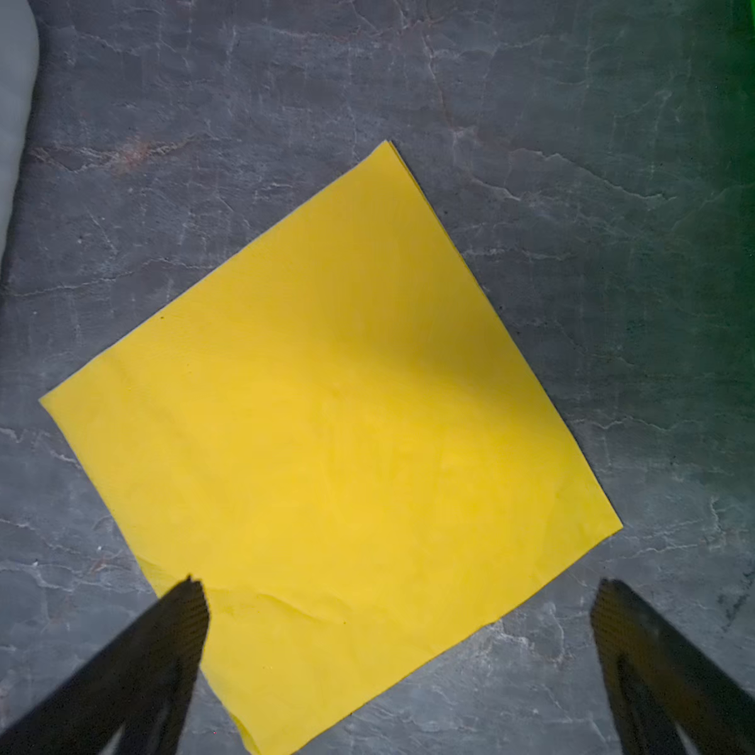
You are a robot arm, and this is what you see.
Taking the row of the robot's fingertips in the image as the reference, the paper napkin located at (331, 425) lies above it.
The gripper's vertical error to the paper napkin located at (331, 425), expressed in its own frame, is 1.0 inches down.
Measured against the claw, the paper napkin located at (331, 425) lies left.
